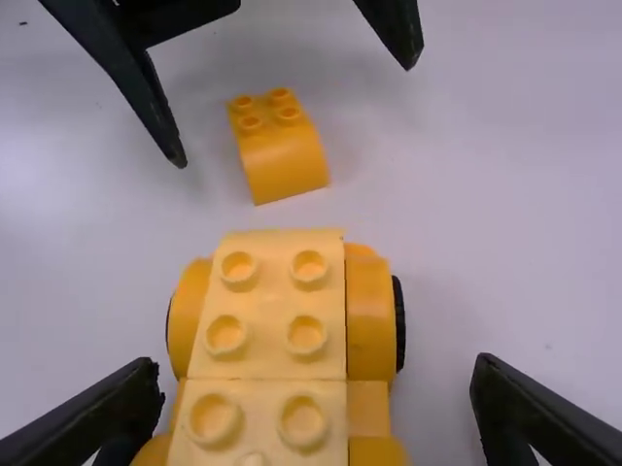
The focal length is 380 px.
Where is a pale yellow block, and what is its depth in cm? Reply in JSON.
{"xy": [273, 319], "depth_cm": 8.0}
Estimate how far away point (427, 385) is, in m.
0.108
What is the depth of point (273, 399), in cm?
7.0
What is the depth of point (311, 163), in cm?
15.6
